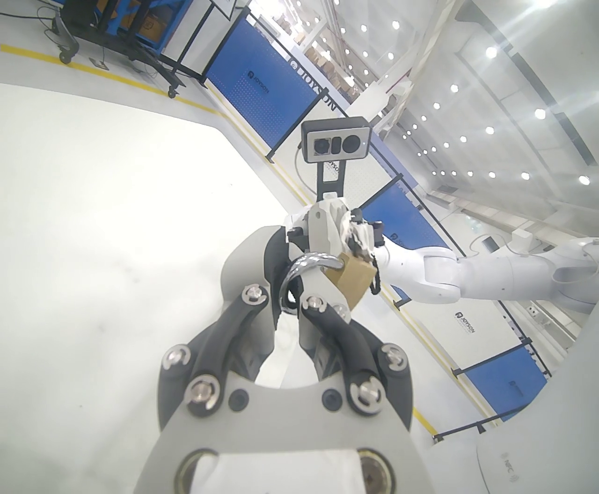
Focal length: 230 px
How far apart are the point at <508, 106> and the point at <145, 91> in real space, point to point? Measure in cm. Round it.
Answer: ~603 centimetres
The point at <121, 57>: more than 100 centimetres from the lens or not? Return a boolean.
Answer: True
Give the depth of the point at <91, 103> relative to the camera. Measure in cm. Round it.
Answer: ~38 centimetres
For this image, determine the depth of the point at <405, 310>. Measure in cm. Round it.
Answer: ~339 centimetres
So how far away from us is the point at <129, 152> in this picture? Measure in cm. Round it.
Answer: ~39 centimetres
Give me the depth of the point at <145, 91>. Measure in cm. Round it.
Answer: ~189 centimetres
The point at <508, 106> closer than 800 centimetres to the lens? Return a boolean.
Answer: True
